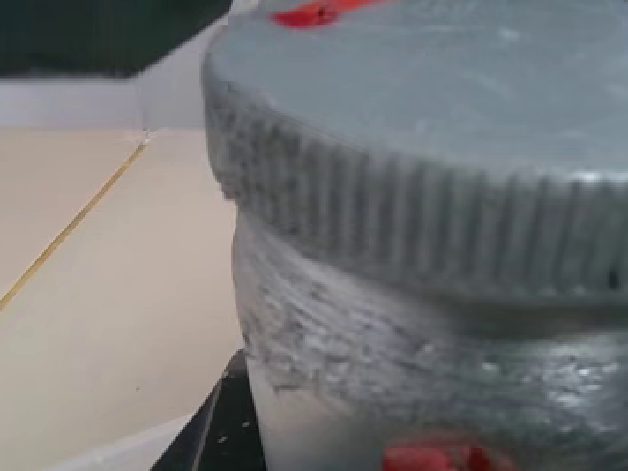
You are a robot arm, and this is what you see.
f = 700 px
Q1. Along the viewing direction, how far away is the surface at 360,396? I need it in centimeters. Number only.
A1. 5.3

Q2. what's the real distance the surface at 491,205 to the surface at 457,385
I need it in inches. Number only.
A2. 0.5

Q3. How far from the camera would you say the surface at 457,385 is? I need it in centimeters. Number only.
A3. 5.1

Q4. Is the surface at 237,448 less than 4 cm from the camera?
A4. Nope

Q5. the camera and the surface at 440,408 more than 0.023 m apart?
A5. Yep

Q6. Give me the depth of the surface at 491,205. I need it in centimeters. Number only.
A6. 4.8

